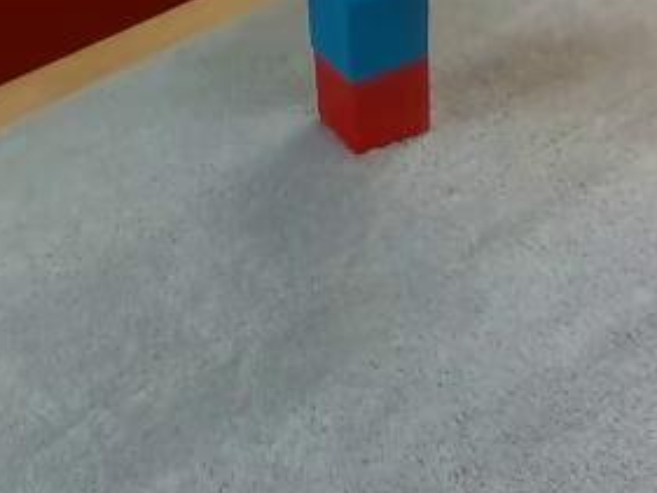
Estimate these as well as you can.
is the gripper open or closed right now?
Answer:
Can't tell, no gripper fingers are visible in the frame.
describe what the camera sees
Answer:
A blue block sits on top of a red block on a grey, textured surface, with a tan edge and a dark red area in the top left corner.
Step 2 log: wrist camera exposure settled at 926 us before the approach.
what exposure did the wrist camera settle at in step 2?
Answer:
926 us
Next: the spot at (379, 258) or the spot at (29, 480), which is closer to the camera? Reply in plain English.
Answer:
Out of the spot at (379, 258) and the spot at (29, 480), closest to the camera is the spot at (29, 480).
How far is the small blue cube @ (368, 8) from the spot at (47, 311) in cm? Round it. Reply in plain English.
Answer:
The Euclidean distance from the small blue cube @ (368, 8) to the spot at (47, 311) measures 18 centimetres.
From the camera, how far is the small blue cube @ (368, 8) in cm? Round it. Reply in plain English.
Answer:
The distance between the lens and the small blue cube @ (368, 8) is 59 centimetres.
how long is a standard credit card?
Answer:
About 85.6 mm
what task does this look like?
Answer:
Probably block stacking
